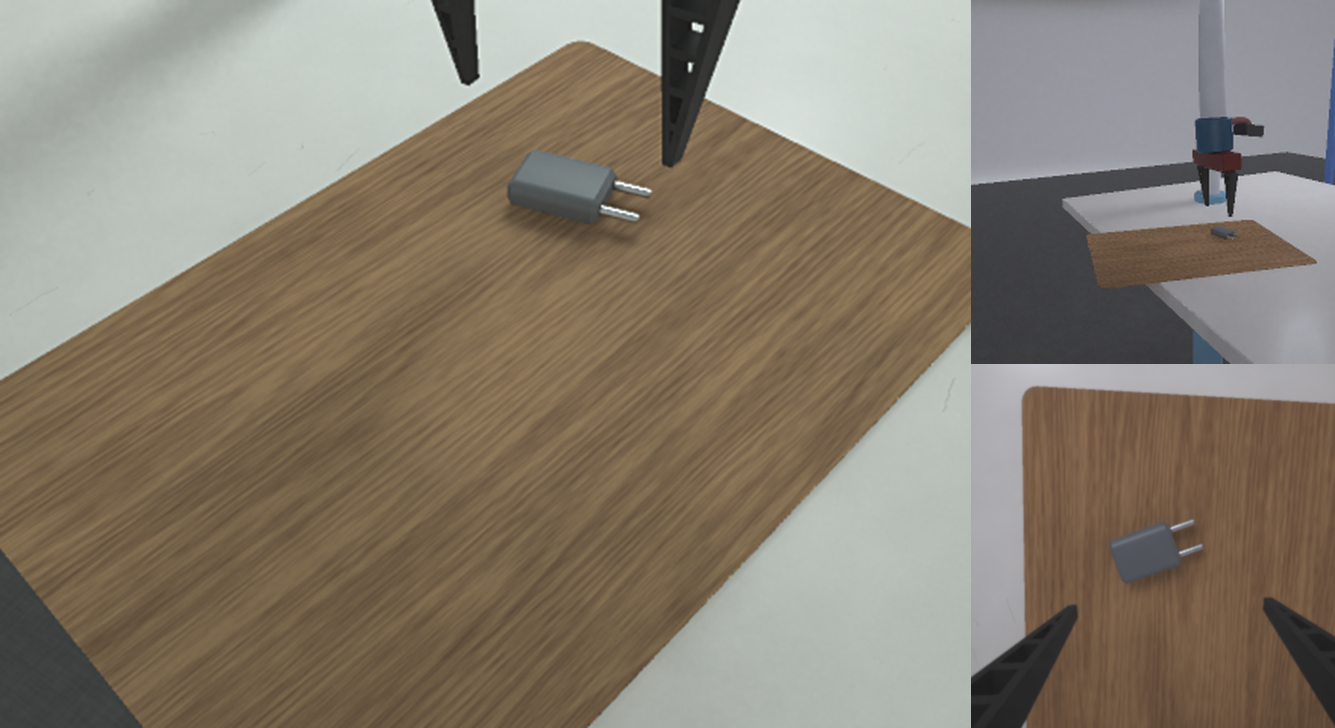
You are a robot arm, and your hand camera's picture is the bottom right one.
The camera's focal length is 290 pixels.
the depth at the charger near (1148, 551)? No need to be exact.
Approximately 0.20 metres.
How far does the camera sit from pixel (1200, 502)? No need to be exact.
Approximately 0.21 metres.
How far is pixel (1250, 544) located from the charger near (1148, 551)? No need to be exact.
Approximately 0.08 metres.
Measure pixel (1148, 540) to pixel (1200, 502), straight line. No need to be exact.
Approximately 0.05 metres.
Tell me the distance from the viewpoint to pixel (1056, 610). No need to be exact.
Approximately 0.22 metres.
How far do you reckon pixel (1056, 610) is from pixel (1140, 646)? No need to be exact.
Approximately 0.07 metres.
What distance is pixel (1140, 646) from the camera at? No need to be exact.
Approximately 0.23 metres.
